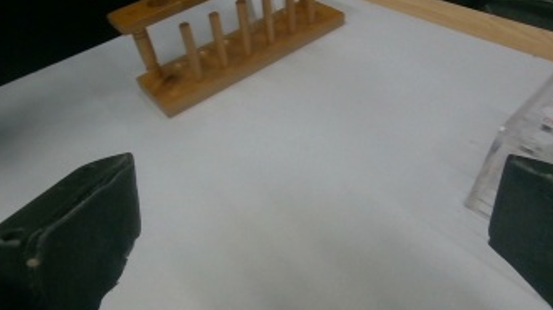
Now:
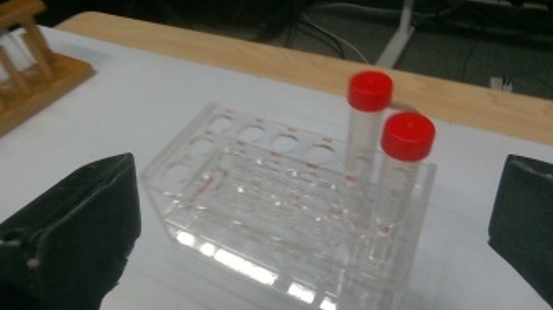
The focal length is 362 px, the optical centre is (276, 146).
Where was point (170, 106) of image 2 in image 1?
[431, 69]
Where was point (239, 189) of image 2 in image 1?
out of view
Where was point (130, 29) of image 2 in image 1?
out of view
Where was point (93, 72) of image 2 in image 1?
[343, 22]
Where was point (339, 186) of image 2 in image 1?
out of view
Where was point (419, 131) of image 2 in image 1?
out of view
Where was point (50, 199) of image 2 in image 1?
on the gripper
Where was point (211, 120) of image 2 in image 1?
out of view
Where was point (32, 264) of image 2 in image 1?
on the gripper
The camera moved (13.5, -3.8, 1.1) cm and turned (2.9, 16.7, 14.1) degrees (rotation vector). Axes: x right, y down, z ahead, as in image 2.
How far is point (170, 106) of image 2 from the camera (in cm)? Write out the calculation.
Match in image 1: (431, 69)
Lens distortion: small
Without the rotation = (431, 69) rotated by (-2.9, -16.7, -14.1) degrees = (298, 72)
Shift in x = 298 - 170 = 128 px
Pixels from centre = 298 - 276 = 22 px
Depth = (focal length * move right - pixels from centre * move ahead) / shift = (362 * 13.5 - 22 * 1.1) / 128 = (4887 - 24.2) / 128 = 4862.8 / 128 = 38.0 cm
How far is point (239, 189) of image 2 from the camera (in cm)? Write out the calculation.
Match in image 1: out of view, so can't triangulate
Estimated depth ≈ 20.3 cm
